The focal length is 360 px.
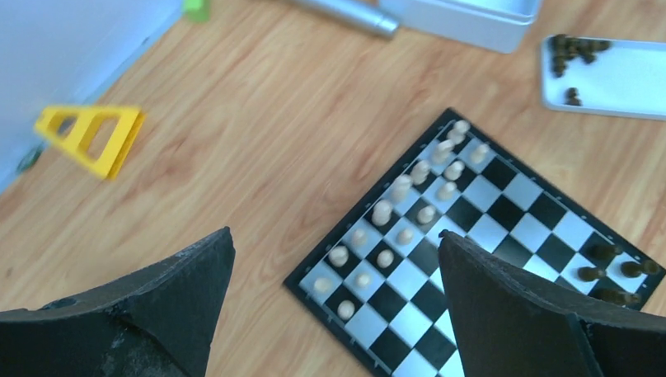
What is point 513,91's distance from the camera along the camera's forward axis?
44.1cm

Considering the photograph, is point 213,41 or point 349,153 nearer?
point 349,153

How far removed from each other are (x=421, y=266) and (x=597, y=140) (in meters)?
0.264

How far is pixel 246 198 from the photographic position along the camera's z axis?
16.69 inches

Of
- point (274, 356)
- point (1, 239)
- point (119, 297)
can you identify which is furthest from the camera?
point (1, 239)

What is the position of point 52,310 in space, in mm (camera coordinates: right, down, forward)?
(-54, 23, 68)

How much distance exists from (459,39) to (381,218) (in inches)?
10.53

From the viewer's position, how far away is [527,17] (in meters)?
0.400

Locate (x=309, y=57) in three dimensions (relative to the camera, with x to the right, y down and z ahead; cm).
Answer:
(-3.1, -17.3, 47.4)

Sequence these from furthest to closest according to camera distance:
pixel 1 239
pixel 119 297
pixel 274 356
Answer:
pixel 1 239 → pixel 274 356 → pixel 119 297

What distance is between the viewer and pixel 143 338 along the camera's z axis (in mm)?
80

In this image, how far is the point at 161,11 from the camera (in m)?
0.500

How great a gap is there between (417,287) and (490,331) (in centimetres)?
27.9

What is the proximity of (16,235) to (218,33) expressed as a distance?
356 millimetres

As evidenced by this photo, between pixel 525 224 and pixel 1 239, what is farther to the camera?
pixel 1 239

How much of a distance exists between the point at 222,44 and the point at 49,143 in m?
0.260

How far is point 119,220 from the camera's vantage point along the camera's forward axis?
1.400ft

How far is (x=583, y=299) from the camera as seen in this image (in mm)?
81

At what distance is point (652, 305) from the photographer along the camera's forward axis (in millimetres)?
359

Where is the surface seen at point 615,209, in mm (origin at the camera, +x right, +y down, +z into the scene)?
(318, 24, 390)

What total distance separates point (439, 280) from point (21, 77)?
51.9 centimetres

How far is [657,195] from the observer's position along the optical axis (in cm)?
39.1

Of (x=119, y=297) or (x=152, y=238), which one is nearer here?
(x=119, y=297)
